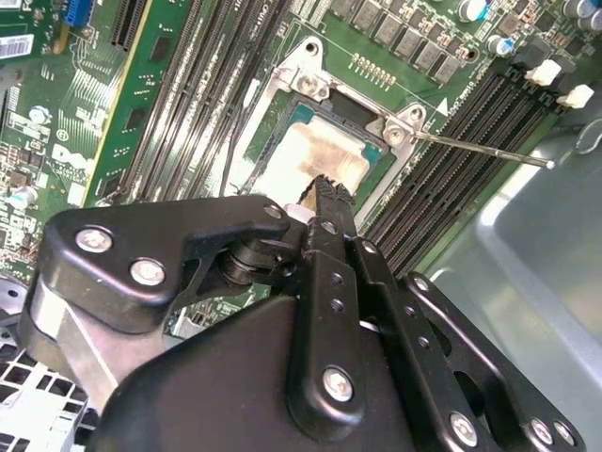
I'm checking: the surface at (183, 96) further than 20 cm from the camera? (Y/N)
N
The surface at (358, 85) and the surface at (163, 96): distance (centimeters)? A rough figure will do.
The 3D distance between the surface at (358, 85) and the surface at (163, 96) comes to 9 cm.
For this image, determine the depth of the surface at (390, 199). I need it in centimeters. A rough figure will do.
By my estimate, the surface at (390, 199) is 19 cm from the camera.
